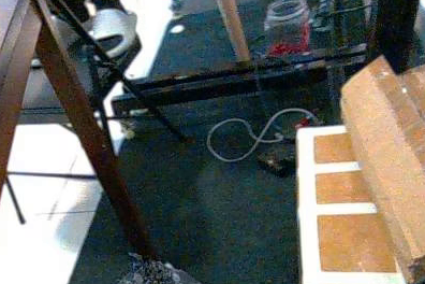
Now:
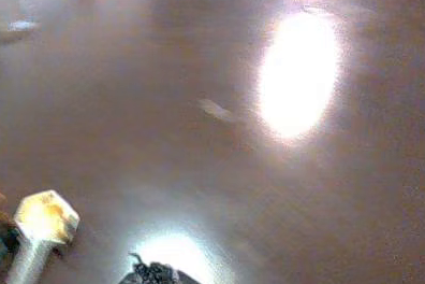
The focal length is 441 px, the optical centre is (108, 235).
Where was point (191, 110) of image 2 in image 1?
out of view
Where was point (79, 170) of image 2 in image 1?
out of view
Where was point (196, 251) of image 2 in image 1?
out of view
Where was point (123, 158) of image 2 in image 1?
out of view
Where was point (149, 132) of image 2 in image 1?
out of view
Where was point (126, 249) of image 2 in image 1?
out of view
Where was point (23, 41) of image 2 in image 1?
out of view
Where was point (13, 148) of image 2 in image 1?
out of view
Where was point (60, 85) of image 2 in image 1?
out of view
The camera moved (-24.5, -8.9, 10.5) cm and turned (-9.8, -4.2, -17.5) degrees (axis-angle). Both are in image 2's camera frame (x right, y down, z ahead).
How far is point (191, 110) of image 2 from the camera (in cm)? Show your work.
Same point in image 1: out of view, so can't triangulate
Depth by eye ≈ 22.0 cm
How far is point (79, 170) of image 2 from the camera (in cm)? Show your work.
Same point in image 1: out of view, so can't triangulate
Depth by eye ≈ 20.6 cm
